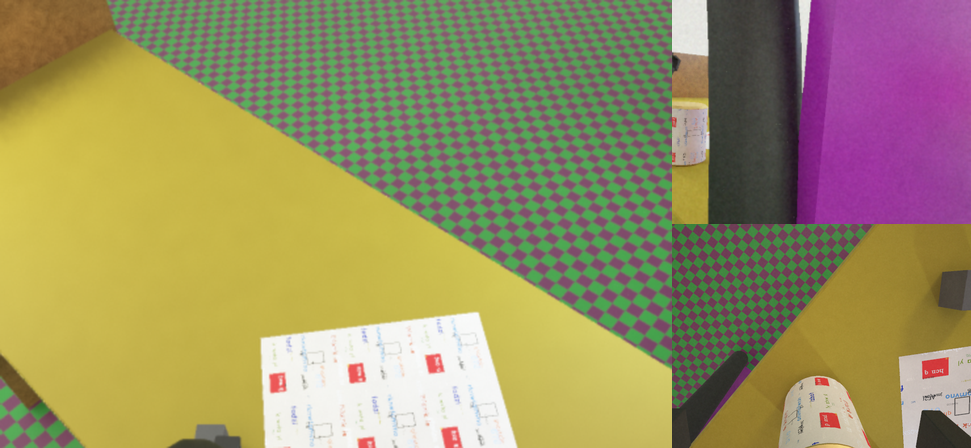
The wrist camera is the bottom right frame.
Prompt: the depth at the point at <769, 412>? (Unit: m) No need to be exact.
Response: 0.24 meters.

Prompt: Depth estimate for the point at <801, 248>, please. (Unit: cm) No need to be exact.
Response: Its depth is about 100 centimeters.

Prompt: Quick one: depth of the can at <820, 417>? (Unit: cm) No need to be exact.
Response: Maybe 16 centimeters.

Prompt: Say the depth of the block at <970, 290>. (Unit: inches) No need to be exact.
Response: Around 8 inches.

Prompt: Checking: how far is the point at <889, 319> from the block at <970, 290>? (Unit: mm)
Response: roughly 70 millimeters

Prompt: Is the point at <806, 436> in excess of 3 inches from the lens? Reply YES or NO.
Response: YES

